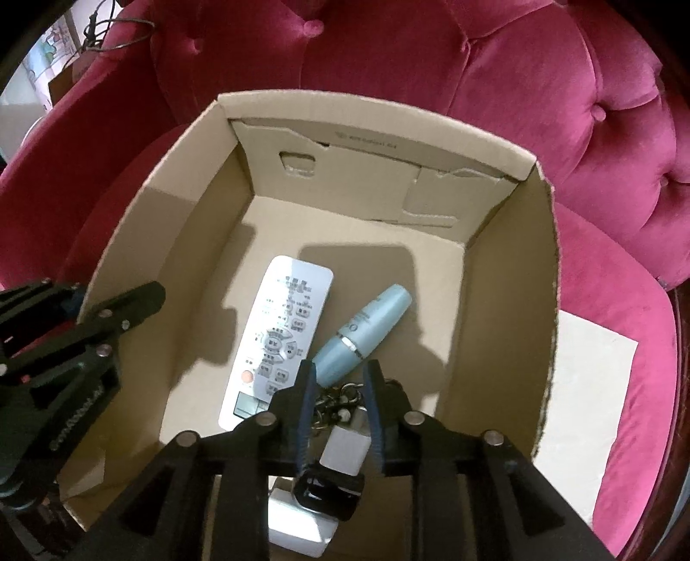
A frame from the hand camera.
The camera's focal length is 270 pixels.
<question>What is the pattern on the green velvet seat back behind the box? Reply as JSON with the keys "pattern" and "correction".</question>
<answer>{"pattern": "button tufting", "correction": "The velvet seat back is deep pink or red, not green."}</answer>
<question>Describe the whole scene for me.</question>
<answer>An open cardboard box sits on a plush, button-tufted seat, with black gripper parts reaching in from the left and bottom of the view. Inside the box are a white remote control, a light blue tube and a few small items, including a glossy black one. A pale sheet lies on the seat to the right of the box.</answer>
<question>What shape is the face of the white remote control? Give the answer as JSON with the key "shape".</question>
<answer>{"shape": "long rectangle with rounded corners"}</answer>
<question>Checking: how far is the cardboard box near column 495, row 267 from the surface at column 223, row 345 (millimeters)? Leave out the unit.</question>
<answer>206</answer>
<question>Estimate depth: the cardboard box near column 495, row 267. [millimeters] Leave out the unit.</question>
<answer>152</answer>
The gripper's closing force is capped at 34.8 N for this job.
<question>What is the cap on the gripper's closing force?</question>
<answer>The closing force is capped at 34.8 N.</answer>
